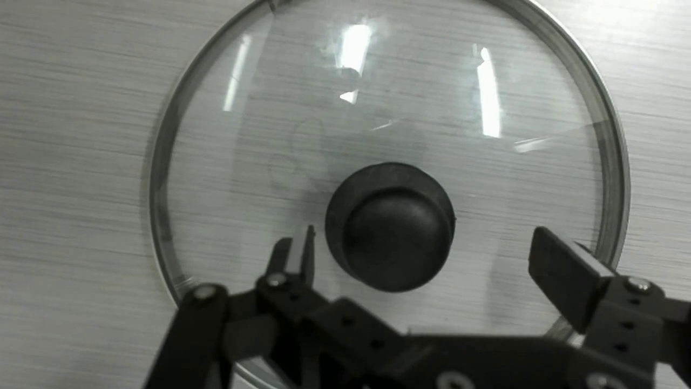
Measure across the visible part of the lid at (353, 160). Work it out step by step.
True size ≈ 25.3 cm
Edge pixels: (153, 152), (628, 172)
Size in the image = √((628 − 153)² + (172 − 152)²) = 475 px
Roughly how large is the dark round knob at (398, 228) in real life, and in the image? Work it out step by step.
True size ≈ 5.6 cm
Edge pixels: (328, 208), (450, 244)
Size in the image = √((450 − 328)² + (244 − 208)²) = 127 px
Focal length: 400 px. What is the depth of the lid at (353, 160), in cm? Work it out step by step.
Distance = focal length × true size / size in the image = 400 × 25.3 / 475 = 21.3 cm
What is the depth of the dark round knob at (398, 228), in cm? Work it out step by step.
Distance = focal length × true size / size in the image = 400 × 5.6 / 127 = 17.6 cm
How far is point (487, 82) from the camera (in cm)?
20.6
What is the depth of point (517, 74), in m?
0.205
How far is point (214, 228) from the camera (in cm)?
22.3
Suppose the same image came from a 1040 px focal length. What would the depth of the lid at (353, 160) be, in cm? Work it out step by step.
Distance = focal length × true size / size in the image = 1040 × 25.3 / 475 = 55.4 cm
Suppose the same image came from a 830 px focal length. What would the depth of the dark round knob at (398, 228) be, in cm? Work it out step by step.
Distance = focal length × true size / size in the image = 830 × 5.6 / 127 = 36.6 cm
